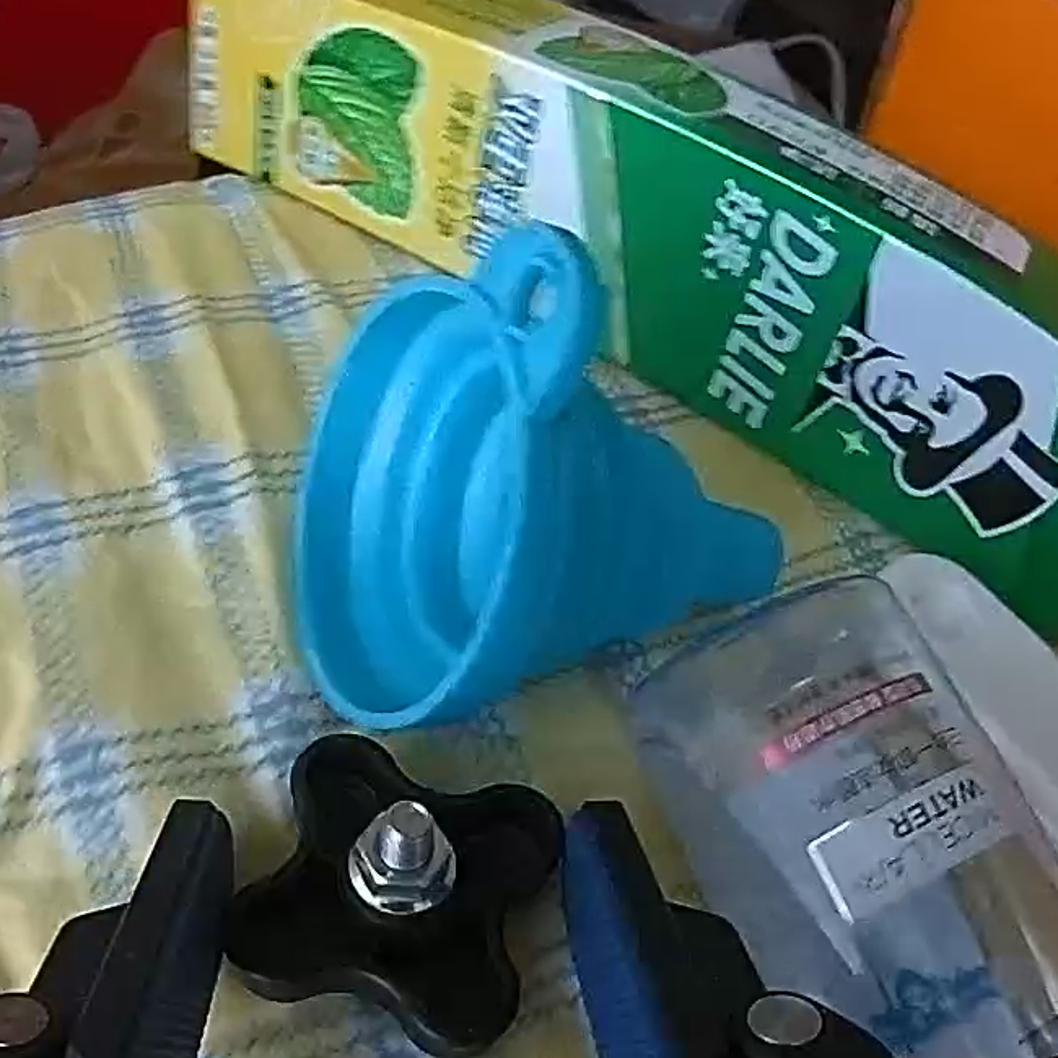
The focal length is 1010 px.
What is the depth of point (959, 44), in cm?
21.4
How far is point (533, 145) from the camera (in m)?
0.18
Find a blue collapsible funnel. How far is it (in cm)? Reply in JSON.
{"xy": [503, 503], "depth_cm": 11.2}
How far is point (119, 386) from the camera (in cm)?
18.3
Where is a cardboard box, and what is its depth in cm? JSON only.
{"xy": [793, 282], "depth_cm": 16.4}
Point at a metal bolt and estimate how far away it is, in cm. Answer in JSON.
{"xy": [404, 863], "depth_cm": 11.3}
